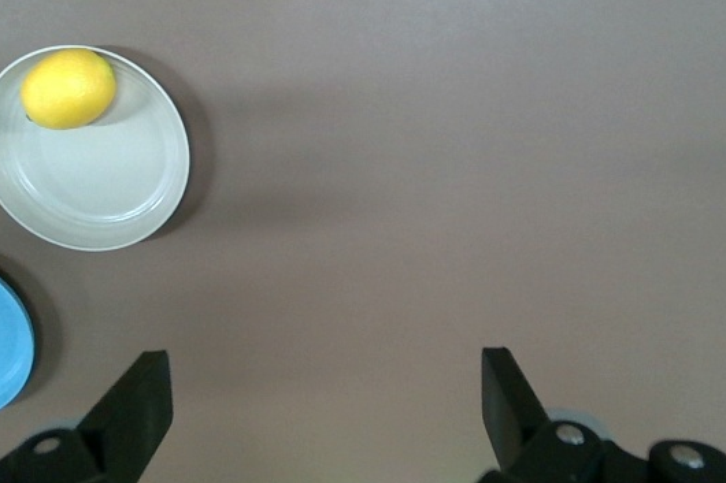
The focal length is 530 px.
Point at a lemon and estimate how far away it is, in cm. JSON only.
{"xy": [67, 89], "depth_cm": 44.6}
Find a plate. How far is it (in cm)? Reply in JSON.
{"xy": [99, 185], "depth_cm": 52.1}
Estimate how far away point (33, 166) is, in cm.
51.3
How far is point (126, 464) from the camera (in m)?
0.121
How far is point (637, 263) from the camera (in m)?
0.562
